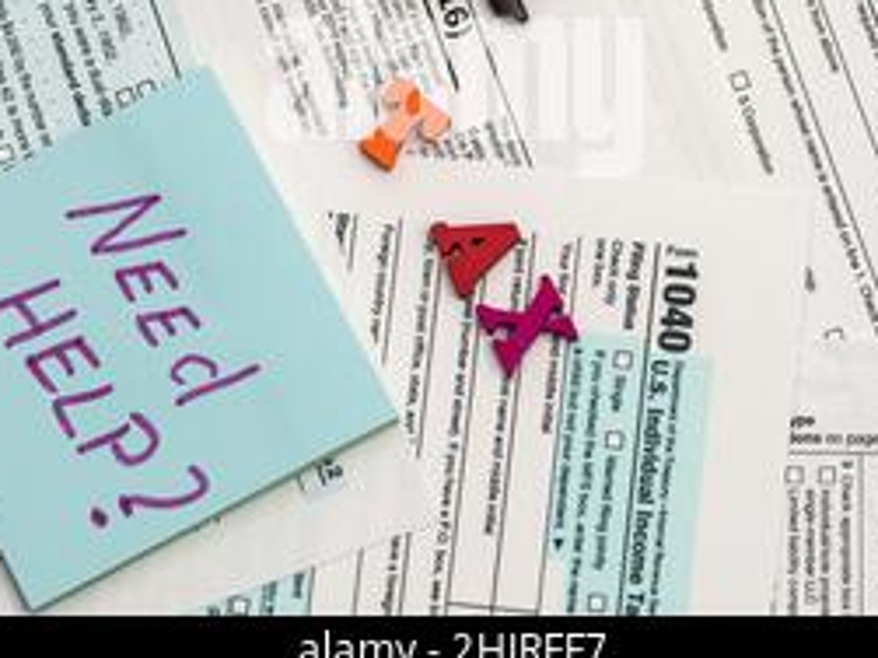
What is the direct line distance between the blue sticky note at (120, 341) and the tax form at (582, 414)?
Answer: About 8.8 cm, straight-line.
